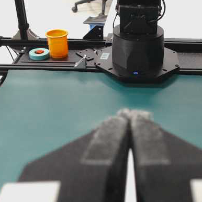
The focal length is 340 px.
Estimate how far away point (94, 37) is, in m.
1.015
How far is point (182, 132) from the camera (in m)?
0.626
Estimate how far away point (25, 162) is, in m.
0.553
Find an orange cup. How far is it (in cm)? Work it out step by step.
Location: (57, 43)
Opposite edges: (47, 44), (67, 44)
Size in pixels = 67 − 47 = 20 px
Physical size ≈ 5.1 cm
Distance from the camera = focal length × physical size / size in pixels = 340 × 5.1 / 20 = 86.7 cm
